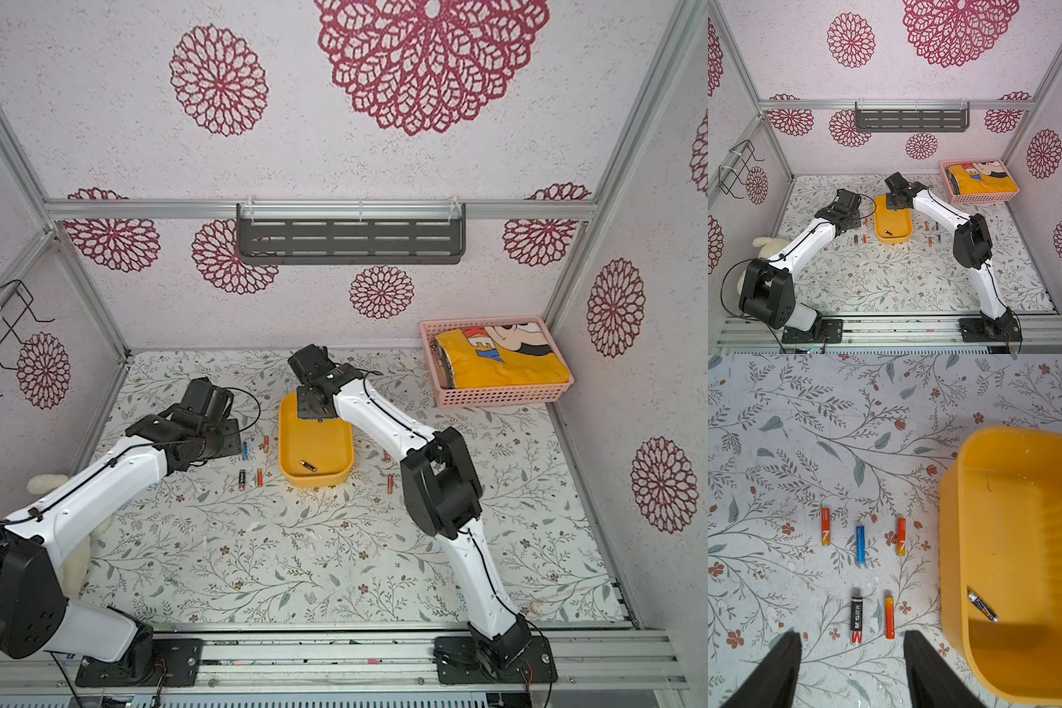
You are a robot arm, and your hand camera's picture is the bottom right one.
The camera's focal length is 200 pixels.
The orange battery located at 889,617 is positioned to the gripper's right.
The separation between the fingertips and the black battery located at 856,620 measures one hundred thirty millimetres.
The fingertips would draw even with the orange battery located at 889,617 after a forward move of ninety-six millimetres.
